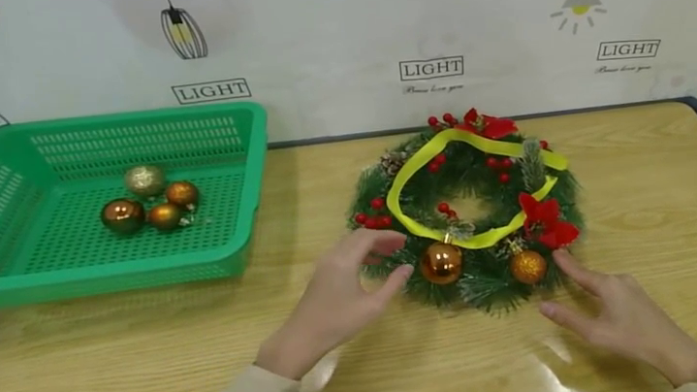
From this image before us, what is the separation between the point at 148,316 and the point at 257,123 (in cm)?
27.3

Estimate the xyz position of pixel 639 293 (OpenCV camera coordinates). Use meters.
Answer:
(0.264, 0.102, 0.411)

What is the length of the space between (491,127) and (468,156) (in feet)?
0.179

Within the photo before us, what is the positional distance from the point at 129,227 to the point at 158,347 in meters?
0.178

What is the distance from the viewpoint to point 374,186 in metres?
0.609

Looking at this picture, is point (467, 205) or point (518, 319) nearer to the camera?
point (518, 319)

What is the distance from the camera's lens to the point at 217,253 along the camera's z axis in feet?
1.803

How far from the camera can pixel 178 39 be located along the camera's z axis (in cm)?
62.4

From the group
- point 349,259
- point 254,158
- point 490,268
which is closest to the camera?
point 349,259

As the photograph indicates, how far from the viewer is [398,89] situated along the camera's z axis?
27.11 inches

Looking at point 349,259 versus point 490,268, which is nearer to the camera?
point 349,259

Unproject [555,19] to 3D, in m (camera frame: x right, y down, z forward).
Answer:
(0.276, -0.266, 0.605)

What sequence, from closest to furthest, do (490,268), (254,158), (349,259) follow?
(349,259)
(490,268)
(254,158)

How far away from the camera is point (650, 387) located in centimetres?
45.2

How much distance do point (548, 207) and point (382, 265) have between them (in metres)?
0.203

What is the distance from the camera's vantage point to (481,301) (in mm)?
534

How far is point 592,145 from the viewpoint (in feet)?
2.162

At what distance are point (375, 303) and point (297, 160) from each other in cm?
35.6

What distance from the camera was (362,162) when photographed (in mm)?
726

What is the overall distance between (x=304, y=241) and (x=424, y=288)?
0.574 ft

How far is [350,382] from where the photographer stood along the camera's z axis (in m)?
0.511

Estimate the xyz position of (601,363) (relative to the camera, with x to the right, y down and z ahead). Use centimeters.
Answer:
(25.9, 19.5, 47.7)

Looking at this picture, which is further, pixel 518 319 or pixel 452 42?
pixel 452 42
